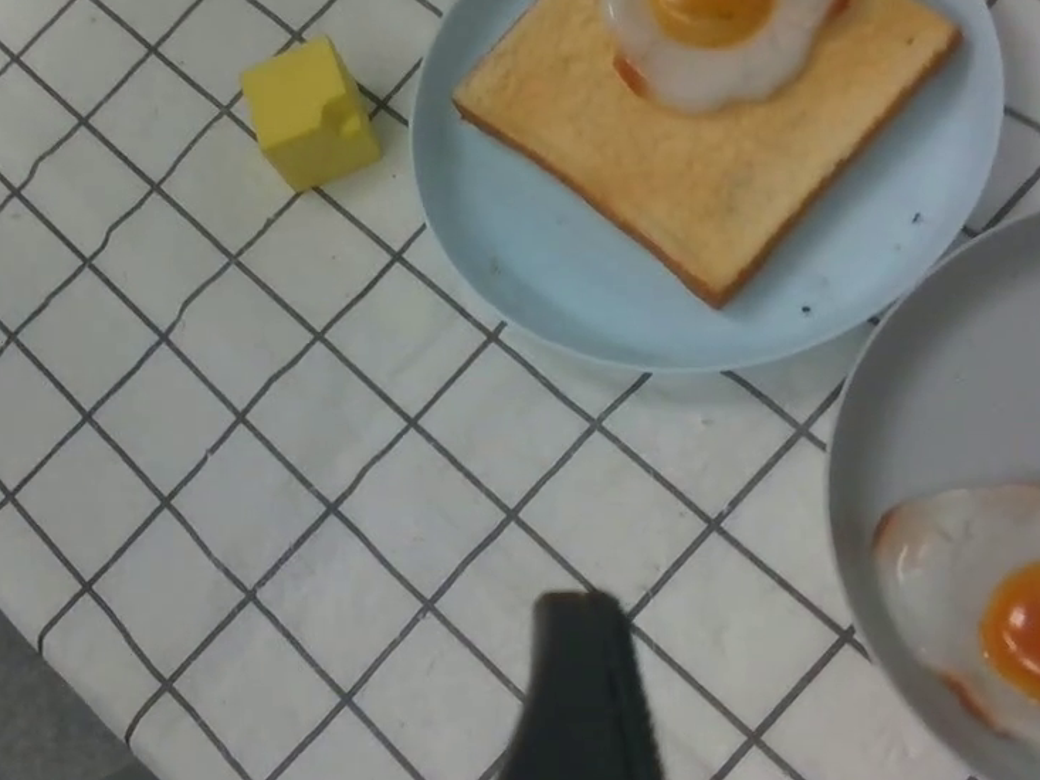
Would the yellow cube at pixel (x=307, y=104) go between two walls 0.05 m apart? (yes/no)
Yes
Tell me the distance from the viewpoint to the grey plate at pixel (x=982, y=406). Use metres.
0.379 m
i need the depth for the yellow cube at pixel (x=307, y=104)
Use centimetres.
44.3 cm
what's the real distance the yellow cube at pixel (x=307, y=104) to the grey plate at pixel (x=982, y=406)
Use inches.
9.3 in
